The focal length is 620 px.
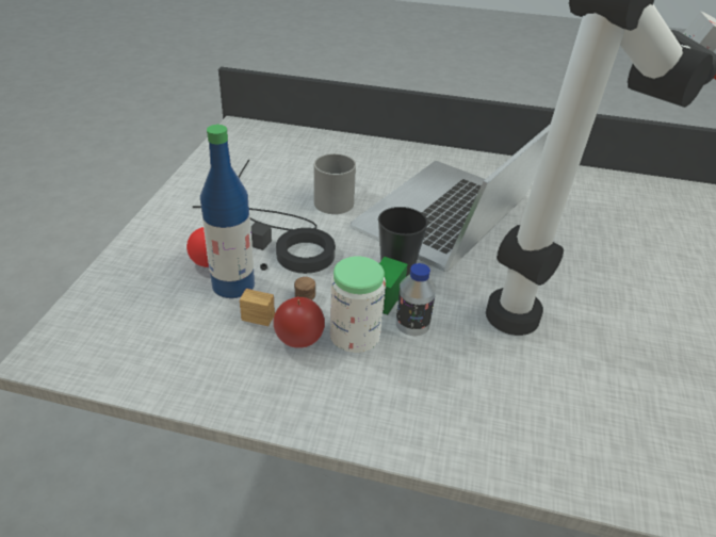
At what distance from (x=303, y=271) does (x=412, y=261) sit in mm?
199

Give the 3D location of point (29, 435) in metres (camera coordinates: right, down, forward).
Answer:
(-0.943, 0.478, 1.732)

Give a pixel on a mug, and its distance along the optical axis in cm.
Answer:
[335,185], 122.8 cm

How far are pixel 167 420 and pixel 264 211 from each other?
530 millimetres

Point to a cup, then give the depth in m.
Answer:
[397,242], 1.053 m

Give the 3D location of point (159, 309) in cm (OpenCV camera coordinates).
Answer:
(-33.6, 6.9, 102.8)

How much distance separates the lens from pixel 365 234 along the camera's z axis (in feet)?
4.003

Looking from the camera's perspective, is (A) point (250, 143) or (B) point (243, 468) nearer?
(A) point (250, 143)

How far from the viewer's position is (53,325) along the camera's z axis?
38.86 inches

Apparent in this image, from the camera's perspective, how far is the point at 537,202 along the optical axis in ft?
2.927

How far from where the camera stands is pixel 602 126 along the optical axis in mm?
1407

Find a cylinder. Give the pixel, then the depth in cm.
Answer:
[305, 288], 104.4 cm

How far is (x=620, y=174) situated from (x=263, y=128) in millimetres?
866

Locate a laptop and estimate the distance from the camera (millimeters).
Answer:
[454, 201], 1305 millimeters

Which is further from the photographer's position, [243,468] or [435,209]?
[243,468]

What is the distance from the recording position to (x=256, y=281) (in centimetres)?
109.6

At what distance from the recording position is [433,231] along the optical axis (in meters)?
1.218

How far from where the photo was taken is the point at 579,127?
81.5cm

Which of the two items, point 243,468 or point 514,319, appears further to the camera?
point 243,468

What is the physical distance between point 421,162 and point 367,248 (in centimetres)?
36.7

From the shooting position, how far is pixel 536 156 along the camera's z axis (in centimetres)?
118.8
